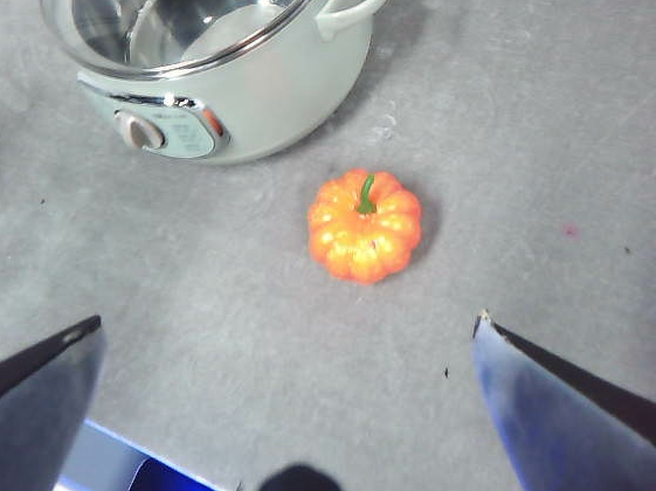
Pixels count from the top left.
To bring the lid within the gripper's grasp, should the gripper travel toward the camera image's left side?
Answer:
yes
Relative to the orange pumpkin, does the gripper go away from or toward it when sliding slightly left in the camera's view?
Answer:
away from
If the photo were rotated 360 degrees, which side would the pot at (215, 55) end up on, left or right?
Answer:
left
If the orange pumpkin is pushed straight away from the lid, which way does the orange pumpkin slide in the image, right or left?
Answer:
right
If the image were displayed upside down on a monitor, which of the orange pumpkin or the lid would a viewer see further down the screen?
Answer:
the lid
